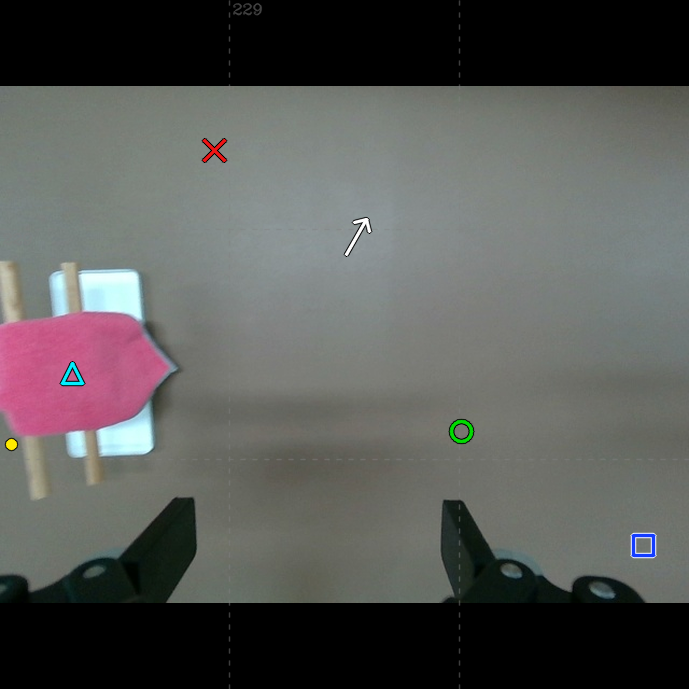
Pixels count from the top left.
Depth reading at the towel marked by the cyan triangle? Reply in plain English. That's 43.7 centimeters.
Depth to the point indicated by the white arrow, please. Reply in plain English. Its depth is about 54.1 centimeters.
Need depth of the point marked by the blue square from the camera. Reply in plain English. Close to 62.0 centimeters.
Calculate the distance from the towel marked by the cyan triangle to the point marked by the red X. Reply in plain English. Somewhere around 31.3 centimeters.
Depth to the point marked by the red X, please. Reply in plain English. Roughly 52.1 centimeters from the viewpoint.
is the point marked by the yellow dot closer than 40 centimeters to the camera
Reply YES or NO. NO.
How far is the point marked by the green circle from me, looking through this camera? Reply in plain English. Around 58.3 centimeters.
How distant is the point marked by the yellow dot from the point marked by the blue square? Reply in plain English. Around 90.9 centimeters, point to point.
